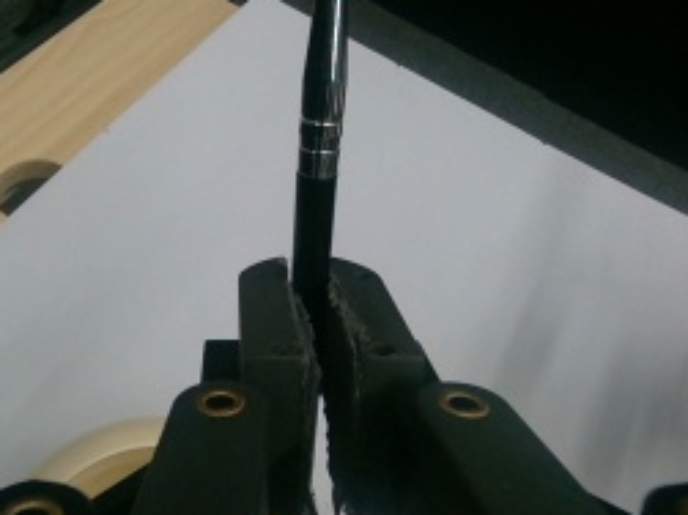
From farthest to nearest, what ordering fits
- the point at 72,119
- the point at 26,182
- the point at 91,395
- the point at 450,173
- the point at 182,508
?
the point at 450,173 → the point at 72,119 → the point at 26,182 → the point at 91,395 → the point at 182,508

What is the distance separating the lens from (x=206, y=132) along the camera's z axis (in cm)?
37.9

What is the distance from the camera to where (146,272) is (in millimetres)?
314

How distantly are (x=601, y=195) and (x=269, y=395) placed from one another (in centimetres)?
42.3

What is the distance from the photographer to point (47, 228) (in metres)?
0.309

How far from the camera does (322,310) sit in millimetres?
109

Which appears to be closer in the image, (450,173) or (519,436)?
(519,436)

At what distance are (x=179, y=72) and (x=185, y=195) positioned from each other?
0.105 metres

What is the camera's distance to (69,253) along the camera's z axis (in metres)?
0.305

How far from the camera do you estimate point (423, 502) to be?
0.072 metres

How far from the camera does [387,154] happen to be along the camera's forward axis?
416mm

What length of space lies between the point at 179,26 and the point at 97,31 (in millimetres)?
63

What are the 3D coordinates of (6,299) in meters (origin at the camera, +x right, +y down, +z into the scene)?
(-0.172, 0.022, 0.281)

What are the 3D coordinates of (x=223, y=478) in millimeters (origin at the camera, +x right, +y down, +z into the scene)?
(-12, 22, 59)

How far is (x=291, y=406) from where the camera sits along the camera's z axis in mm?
81

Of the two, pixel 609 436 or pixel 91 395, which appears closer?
pixel 91 395

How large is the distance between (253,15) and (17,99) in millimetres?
186

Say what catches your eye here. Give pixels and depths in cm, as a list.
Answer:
- black pen [319, 176]: 9.8 cm
